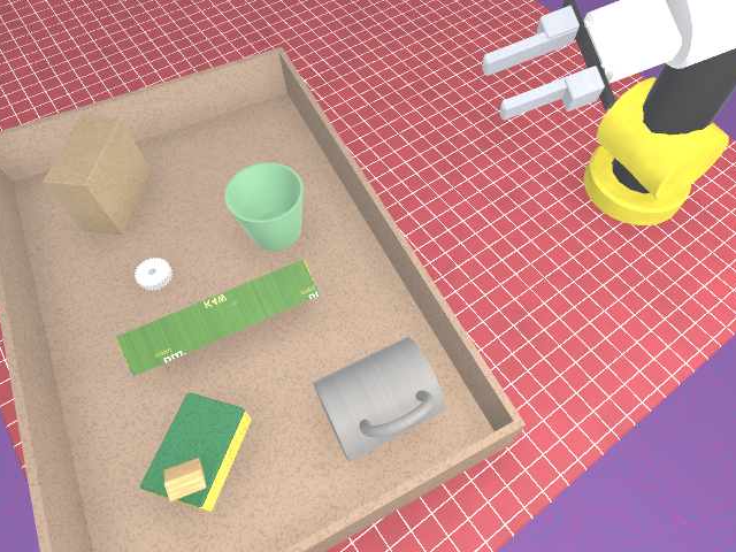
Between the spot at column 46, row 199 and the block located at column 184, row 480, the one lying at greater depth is the spot at column 46, row 199.
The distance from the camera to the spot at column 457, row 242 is 0.68 m.
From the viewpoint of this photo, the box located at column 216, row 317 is 0.52 m away.
